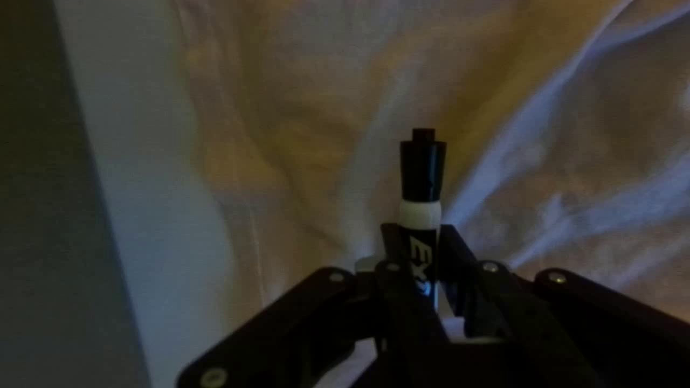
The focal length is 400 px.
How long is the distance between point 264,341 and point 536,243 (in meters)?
0.14

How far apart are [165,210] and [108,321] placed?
94 mm

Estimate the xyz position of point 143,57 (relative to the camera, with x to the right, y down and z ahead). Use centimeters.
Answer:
(-11.8, -8.0, 22.9)

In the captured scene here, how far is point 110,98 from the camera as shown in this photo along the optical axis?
0.25 metres

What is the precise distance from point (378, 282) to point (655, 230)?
0.13 metres

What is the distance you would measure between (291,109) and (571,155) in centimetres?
13.2

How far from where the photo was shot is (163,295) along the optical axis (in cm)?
28.5

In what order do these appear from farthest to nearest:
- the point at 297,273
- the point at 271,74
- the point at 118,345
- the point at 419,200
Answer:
the point at 118,345
the point at 297,273
the point at 271,74
the point at 419,200

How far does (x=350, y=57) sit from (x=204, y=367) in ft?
0.48

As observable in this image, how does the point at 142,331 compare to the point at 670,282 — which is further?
the point at 142,331

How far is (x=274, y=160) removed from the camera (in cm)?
21.9

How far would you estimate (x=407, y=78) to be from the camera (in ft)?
0.59

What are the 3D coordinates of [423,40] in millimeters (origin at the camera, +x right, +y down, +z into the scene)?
(33, -68, 172)

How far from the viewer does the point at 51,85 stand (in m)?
0.25

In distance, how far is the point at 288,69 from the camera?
19.7 centimetres

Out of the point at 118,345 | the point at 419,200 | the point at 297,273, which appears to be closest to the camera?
the point at 419,200

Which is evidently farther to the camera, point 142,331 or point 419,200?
point 142,331

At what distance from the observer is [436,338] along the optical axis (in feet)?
0.29

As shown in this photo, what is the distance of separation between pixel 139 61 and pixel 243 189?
0.316 ft

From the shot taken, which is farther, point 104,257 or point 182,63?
point 104,257

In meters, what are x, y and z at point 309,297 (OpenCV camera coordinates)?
(-0.011, 0.028, 0.110)

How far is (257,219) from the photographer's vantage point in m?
0.24

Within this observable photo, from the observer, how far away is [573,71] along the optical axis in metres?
0.15
